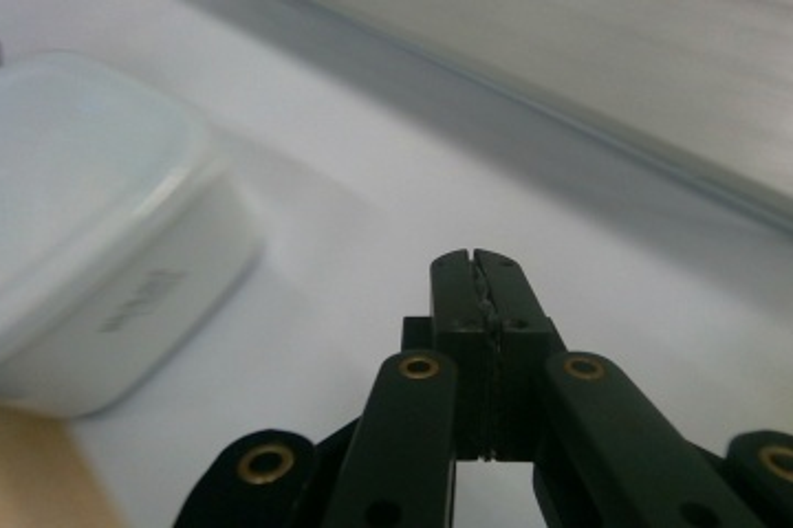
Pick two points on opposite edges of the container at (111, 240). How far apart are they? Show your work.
Actual size ≈ 12.3 cm
Opposite edges: (112, 71), (112, 401)
Size in pixels = 401 - 71 = 330 px
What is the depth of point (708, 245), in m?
0.193
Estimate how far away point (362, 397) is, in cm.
17.3
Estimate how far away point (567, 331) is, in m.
0.179
